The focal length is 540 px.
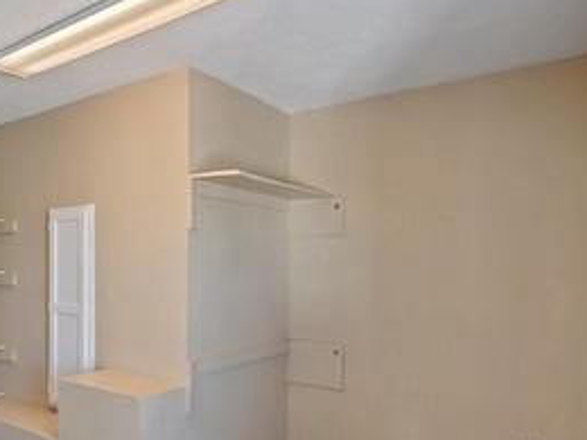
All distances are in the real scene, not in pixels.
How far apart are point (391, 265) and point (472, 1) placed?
1490mm

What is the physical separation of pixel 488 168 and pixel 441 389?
4.04 feet

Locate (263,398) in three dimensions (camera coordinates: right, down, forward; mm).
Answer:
(-224, 1127, 3377)

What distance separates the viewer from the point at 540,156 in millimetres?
3269

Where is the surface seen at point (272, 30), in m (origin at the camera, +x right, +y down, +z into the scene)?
(-0.15, -0.82, 2.57)

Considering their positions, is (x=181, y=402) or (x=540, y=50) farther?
(x=540, y=50)

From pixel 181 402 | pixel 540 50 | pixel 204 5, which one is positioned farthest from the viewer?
pixel 540 50

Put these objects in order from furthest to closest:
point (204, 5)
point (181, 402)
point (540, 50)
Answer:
point (540, 50) → point (181, 402) → point (204, 5)

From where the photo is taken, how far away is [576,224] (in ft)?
10.4

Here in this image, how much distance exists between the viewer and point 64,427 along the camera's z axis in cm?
254

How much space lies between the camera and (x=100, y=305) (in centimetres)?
295

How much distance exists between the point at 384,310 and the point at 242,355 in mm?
905

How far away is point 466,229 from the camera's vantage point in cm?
337

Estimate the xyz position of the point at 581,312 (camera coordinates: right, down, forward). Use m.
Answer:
(1.29, 0.48, 3.13)

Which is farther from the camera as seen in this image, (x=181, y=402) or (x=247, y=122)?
(x=247, y=122)

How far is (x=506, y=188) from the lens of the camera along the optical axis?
130 inches

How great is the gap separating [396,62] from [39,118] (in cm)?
213

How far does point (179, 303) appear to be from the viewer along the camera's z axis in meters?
2.73

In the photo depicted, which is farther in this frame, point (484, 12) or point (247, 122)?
point (247, 122)

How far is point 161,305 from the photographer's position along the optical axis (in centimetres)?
277

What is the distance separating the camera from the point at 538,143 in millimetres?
3277

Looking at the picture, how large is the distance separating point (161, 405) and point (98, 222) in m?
1.15

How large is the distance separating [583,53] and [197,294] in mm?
2163
